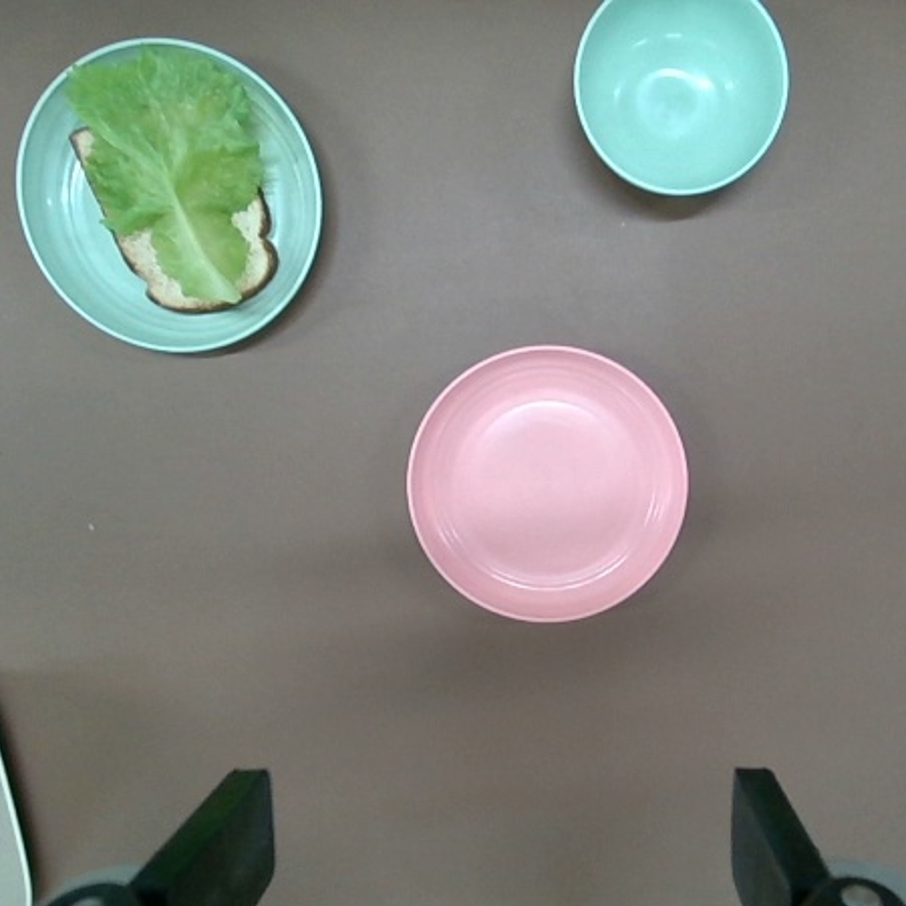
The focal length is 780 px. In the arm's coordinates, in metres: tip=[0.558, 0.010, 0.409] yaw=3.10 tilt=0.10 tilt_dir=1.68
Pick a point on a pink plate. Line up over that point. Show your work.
Pink plate: pixel (548, 484)
Going straight down, the gripper lands at: (530, 471)
Offset right in the picture ≈ 0.012 m
Offset up in the picture ≈ -0.010 m
Picture right, in the arm's axes = (cos(yaw), sin(yaw)) = (cos(3.10), sin(3.10)) = (-0.999, 0.042)
Picture up, in the arm's axes = (-sin(yaw), cos(yaw)) = (-0.042, -0.999)
Move = offset right · picture right + offset up · picture up = 0.012 · (-0.999, 0.042) + (-0.010) · (-0.042, -0.999) = (-0.012, 0.010) m
Goal = tip + move = (0.558, 0.010) + (-0.012, 0.010) = (0.546, 0.020) m
Length of the move = √((-0.012)² + 0.010²) = 0.016 m
Lined up before moving (within 0.02 m)? 0.016 < 0.02, so yes
